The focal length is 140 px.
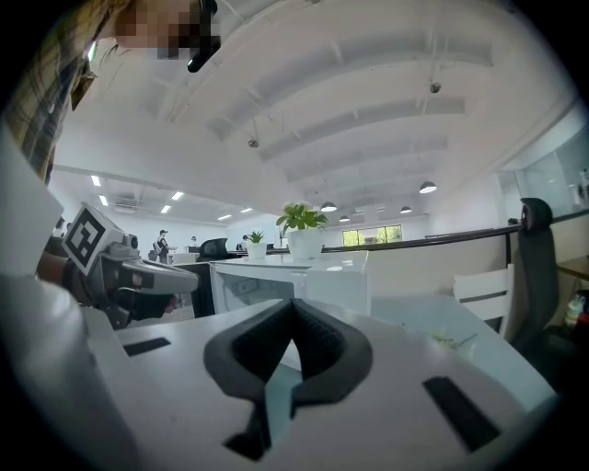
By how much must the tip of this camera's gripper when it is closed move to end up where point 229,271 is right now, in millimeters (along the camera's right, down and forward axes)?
(-168, 53, 239)

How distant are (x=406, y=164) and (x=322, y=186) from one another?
2.903 m

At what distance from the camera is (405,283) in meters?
0.481

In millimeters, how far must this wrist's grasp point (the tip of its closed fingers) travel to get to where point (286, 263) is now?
172

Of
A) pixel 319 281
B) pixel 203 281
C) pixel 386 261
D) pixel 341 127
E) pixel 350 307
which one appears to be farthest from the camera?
pixel 341 127

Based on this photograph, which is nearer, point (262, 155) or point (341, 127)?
point (341, 127)

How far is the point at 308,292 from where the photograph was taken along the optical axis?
0.197 m

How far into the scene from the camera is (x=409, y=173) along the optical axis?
3688 mm

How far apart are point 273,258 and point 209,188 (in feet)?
9.399

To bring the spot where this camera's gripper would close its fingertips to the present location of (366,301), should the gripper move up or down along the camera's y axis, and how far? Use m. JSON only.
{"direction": "down", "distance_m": 0.035}

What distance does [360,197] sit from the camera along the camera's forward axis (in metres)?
5.153

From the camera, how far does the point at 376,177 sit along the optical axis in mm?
4153

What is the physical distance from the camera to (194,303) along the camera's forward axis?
334 mm

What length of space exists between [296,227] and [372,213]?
6.044m

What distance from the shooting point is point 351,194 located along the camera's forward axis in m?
5.063

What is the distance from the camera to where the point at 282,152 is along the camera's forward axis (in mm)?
3476

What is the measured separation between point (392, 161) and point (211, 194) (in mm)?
4895

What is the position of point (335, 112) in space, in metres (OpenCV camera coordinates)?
(0.848, -2.529, 2.362)

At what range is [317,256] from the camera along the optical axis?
1.076 ft

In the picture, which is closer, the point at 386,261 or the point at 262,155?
the point at 386,261

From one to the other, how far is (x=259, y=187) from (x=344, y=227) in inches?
154.78

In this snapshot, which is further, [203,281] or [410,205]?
[410,205]

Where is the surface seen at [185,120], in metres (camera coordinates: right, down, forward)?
(-2.122, -2.153, 1.840)

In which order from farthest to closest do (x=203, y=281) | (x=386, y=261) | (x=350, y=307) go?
(x=386, y=261), (x=203, y=281), (x=350, y=307)

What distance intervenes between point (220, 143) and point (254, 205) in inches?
68.37

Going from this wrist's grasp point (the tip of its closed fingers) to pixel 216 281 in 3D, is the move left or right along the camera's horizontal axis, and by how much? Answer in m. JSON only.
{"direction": "left", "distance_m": 0.234}

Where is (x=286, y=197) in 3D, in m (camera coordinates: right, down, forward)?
(-0.296, -1.196, 4.689)
